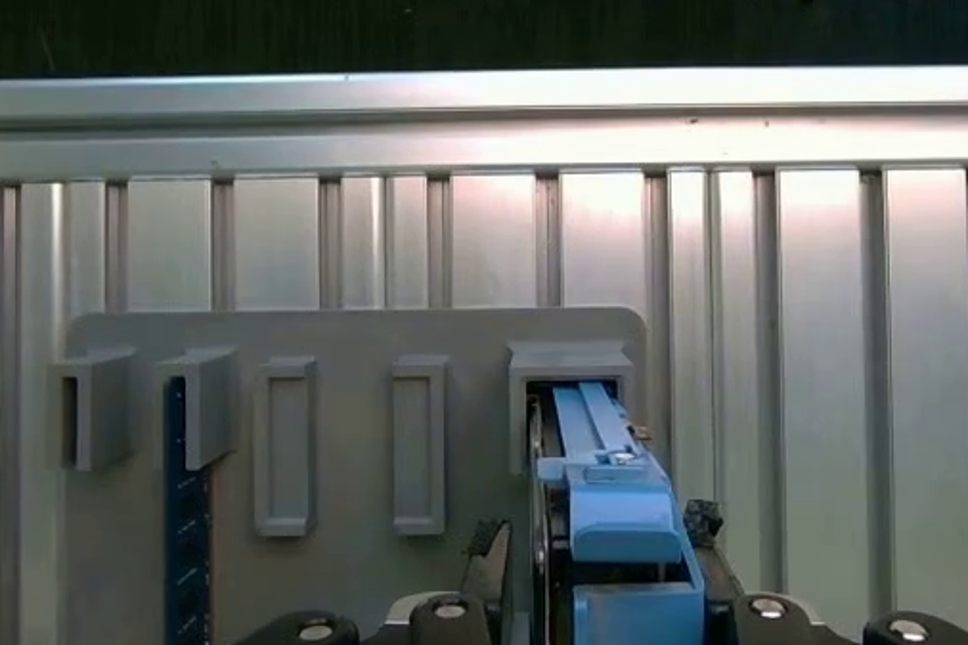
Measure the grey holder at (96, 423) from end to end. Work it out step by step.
Actual size ≈ 3.8 cm
Endpoints: (90, 353), (93, 470)
Size in the image = √((93 − 90)² + (470 − 353)²) = 117 px
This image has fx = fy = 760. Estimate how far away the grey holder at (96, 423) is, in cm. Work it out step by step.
Distance from the camera = focal length × actual size / size in the image = 760 × 3.8 / 117 = 24.7 cm
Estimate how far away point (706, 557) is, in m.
0.131
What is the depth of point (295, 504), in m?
0.257
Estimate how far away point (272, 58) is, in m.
1.075
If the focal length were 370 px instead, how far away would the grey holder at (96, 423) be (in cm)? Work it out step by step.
Distance from the camera = focal length × actual size / size in the image = 370 × 3.8 / 117 = 12.0 cm
